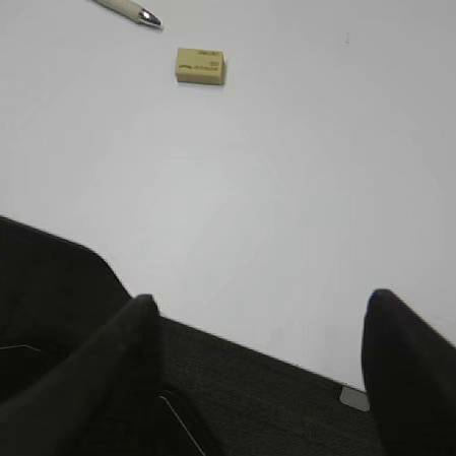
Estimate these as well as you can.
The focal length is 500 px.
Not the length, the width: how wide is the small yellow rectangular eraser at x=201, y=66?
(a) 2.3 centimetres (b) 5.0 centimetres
a

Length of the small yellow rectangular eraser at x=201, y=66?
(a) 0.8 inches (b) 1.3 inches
b

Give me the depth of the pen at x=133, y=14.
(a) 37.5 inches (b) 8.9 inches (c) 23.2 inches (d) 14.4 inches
d

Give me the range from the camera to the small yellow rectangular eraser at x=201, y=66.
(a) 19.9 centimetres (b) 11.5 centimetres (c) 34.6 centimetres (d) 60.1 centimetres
c

